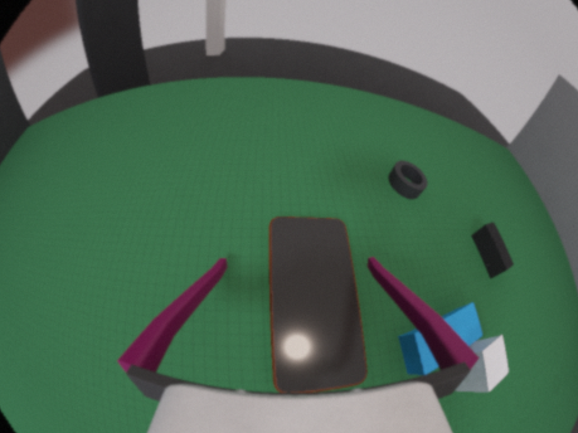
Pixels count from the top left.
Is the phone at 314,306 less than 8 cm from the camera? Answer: No
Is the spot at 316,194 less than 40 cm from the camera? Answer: Yes
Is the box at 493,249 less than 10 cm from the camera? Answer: No
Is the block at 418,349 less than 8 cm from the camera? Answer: No
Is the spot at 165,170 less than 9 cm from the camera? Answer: No
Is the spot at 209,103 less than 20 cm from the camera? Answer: No
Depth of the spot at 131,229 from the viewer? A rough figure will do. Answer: 17 cm
